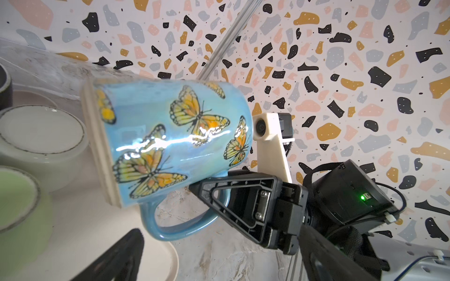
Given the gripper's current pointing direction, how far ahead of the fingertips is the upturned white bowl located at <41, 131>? 10.6 centimetres
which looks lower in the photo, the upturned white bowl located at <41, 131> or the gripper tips the gripper tips
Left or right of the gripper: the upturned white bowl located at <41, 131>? left
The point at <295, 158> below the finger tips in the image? no
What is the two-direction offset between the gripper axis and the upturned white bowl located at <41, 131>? 20.8 centimetres left, 2.1 centimetres up
